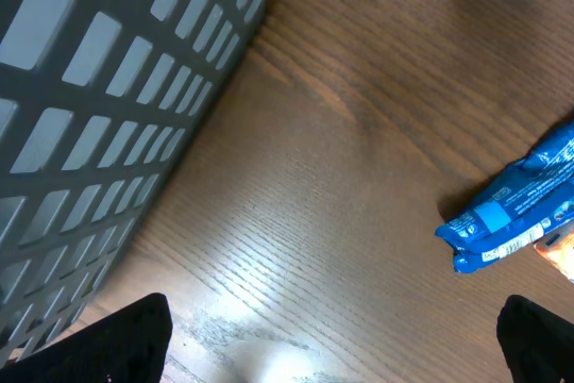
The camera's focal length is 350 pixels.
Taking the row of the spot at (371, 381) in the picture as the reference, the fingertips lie above it.
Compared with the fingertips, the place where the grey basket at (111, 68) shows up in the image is higher.
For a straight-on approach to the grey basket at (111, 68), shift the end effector 8.5 centimetres to the left and 5.7 centimetres up.
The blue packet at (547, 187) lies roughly 23.0 centimetres from the fingertips.
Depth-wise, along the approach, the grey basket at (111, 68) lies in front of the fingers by 6.9 centimetres.
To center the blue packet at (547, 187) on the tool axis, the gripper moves 16.1 centimetres to the right and 3.7 centimetres down.
